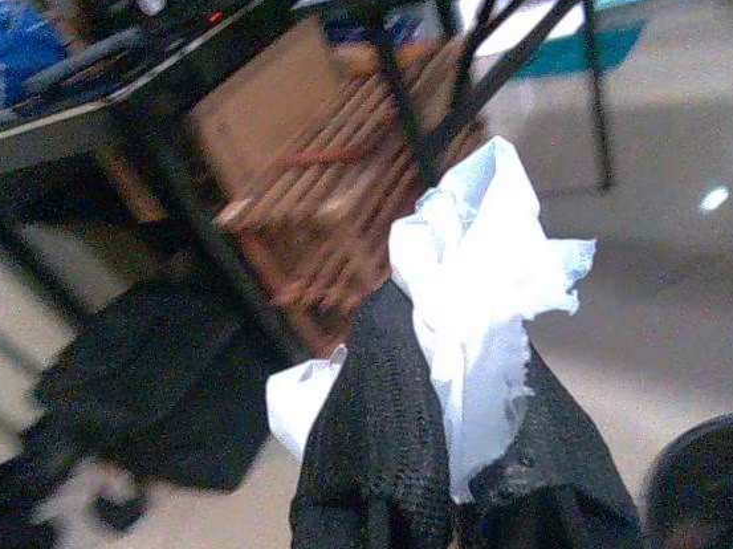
A string stretched from the crumpled white tissue located at (481,263) to the point at (222,349) would measure 93.2 centimeters.
Relative to the camera, the crumpled white tissue located at (481,263) sits at a depth of 7.5 centimeters.
Seen from the camera, the point at (47,116) lies at a depth of 85.9 centimeters.
In terms of distance to the camera, between the point at (438,66) and the point at (159,55) the larger belongs to the point at (438,66).
The estimated depth of the point at (174,440) from the camera is 91.8 centimeters.
The point at (47,116) and the point at (159,55) sit about 20.1 centimeters from each other.
In this image, the depth of the point at (82,127) is roughly 83.8 centimeters.
